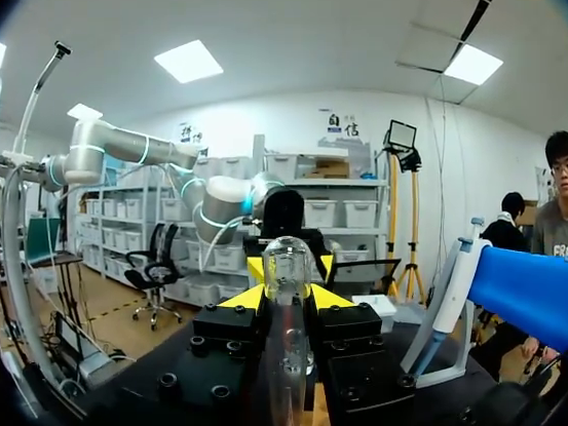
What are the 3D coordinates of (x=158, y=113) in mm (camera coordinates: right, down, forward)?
(-2058, -1610, 2842)

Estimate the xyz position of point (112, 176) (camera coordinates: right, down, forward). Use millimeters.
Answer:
(-2712, -563, 2597)

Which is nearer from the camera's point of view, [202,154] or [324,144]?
[324,144]

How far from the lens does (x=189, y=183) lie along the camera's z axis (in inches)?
25.27

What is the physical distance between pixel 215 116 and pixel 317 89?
54.83 inches

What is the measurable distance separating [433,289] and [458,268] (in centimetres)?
256.2

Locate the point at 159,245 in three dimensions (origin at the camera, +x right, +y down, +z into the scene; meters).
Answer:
(-1.230, 0.330, 1.881)

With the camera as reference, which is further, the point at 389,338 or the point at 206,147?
the point at 206,147

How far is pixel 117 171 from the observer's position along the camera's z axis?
8.150 ft

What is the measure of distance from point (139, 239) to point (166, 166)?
6.711 ft

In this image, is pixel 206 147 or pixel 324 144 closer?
pixel 324 144

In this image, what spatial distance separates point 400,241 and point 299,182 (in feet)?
4.28

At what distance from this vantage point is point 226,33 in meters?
1.39

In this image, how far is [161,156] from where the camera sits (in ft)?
2.13

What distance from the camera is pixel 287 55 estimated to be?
1765 mm

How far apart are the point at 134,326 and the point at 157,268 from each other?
0.65m

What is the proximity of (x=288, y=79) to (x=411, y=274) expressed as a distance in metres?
2.46

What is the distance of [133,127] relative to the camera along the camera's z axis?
2976 mm

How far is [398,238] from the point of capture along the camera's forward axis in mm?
2128

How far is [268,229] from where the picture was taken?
0.38 meters

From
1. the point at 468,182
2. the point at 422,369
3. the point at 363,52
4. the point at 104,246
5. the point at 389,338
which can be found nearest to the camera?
the point at 422,369

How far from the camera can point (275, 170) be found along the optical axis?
1901mm

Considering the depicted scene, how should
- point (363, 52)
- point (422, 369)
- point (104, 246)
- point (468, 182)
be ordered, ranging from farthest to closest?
point (104, 246)
point (468, 182)
point (363, 52)
point (422, 369)
